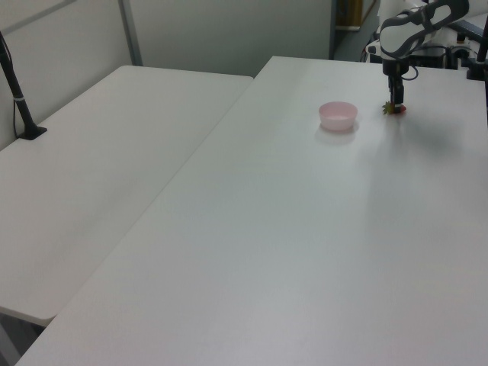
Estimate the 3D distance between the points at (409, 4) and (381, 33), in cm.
11.8
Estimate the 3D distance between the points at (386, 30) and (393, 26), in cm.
2.3
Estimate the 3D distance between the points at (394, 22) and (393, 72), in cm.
21.7
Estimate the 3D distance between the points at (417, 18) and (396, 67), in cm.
24.6
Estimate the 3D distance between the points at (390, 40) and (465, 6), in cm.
19.8
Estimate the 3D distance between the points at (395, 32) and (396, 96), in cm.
24.9
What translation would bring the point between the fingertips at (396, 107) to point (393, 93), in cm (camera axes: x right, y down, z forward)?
-3.0, -3.4, -6.2
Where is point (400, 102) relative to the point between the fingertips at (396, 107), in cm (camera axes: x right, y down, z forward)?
-1.2, -0.3, -7.7
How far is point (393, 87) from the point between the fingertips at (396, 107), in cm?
8.6
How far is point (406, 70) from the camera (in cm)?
136.3
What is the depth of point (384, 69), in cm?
138.1
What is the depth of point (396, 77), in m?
1.369
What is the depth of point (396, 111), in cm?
142.8
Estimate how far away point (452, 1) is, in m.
1.037
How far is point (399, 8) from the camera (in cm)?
124.6
